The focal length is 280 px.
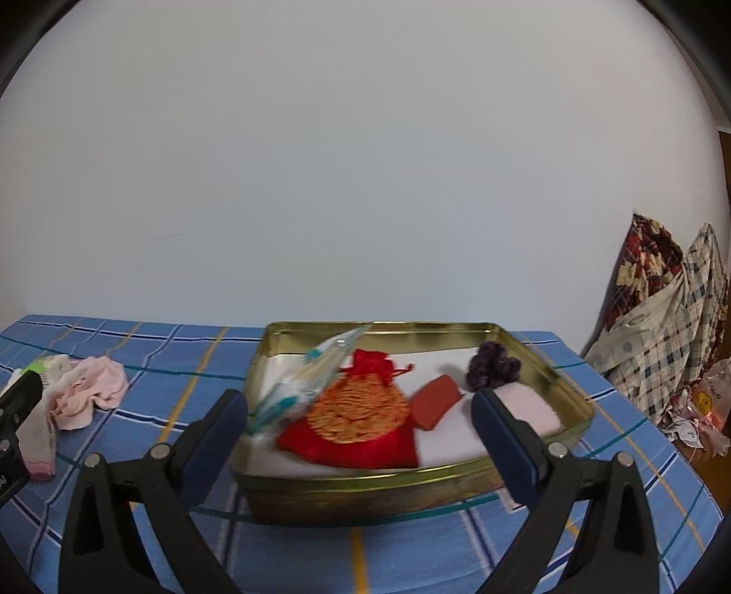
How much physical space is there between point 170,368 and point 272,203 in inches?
9.10

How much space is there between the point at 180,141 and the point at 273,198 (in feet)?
0.53

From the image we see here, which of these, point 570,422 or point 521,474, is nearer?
point 521,474

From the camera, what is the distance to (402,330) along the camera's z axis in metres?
0.33

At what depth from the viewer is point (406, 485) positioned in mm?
130

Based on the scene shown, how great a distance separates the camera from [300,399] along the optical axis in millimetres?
180

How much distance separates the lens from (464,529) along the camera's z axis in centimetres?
13.7

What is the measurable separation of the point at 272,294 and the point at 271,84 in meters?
0.28

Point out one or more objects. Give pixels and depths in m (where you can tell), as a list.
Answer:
- clear plastic packet (306,379)
- red pouch (352,425): 0.157 m
- purple scrunchie (494,366): 0.259 m
- gold tin (366,480): 0.124 m

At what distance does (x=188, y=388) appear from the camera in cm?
23.8

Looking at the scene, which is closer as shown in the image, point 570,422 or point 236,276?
point 570,422

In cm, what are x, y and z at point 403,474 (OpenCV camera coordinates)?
(2.4, 8.5, 12.8)

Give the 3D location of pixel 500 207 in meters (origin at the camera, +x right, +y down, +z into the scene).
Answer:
(0.210, -0.154, 0.355)

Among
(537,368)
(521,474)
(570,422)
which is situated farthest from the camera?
(537,368)

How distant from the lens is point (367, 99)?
275 millimetres

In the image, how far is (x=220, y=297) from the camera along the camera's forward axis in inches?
13.96

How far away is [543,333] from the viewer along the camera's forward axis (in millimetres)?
454

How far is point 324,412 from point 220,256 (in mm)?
268
